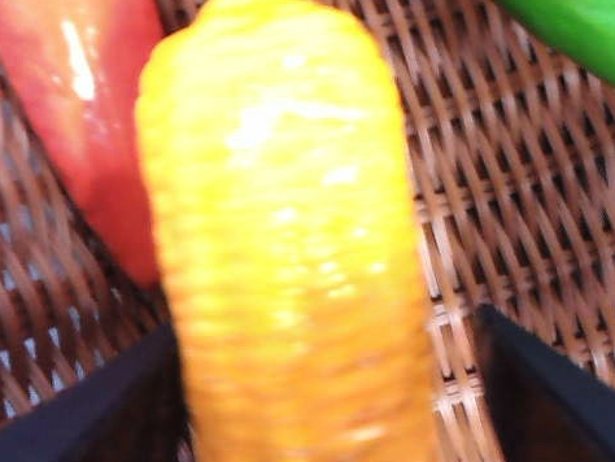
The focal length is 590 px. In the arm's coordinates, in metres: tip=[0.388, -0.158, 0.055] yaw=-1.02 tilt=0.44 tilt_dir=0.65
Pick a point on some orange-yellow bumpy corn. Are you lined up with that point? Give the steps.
Orange-yellow bumpy corn: pixel (289, 258)
Spot straight below the gripper: (342, 322)
Error right in the picture: about -0.007 m
Error up in the picture: about 0.015 m
Picture right, in the arm's axes = (cos(yaw), sin(yaw)) = (cos(-1.02), sin(-1.02)) = (0.523, -0.852)
Picture up, in the arm's axes = (-sin(yaw), cos(yaw)) = (0.852, 0.523)
Move = error right * picture right + error up * picture up = -0.007 * (0.523, -0.852) + 0.015 * (0.852, 0.523) = (0.009, 0.014) m
Goal = tip + move = (0.388, -0.158) + (0.009, 0.014) = (0.397, -0.144) m
Length of the move = sqrt(0.009^2 + 0.014^2) = 0.017 m
Lined up (within 0.02 m)? 0.017 < 0.02, so yes
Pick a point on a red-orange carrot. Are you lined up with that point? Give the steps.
Red-orange carrot: pixel (56, 38)
Spot straight below the gripper: (342, 322)
Error right in the picture: about -0.053 m
Error up in the picture: about 0.056 m
Picture right, in the arm's axes = (cos(yaw), sin(yaw)) = (cos(-1.02), sin(-1.02)) = (0.523, -0.852)
Picture up, in the arm's axes = (-sin(yaw), cos(yaw)) = (0.852, 0.523)
Move = error right * picture right + error up * picture up = -0.053 * (0.523, -0.852) + 0.056 * (0.852, 0.523) = (0.020, 0.074) m
Goal = tip + move = (0.388, -0.158) + (0.020, 0.074) = (0.408, -0.084) m
Length of the move = sqrt(0.020^2 + 0.074^2) = 0.077 m
Lined up (within 0.02 m)? 0.077 >= 0.02, so no
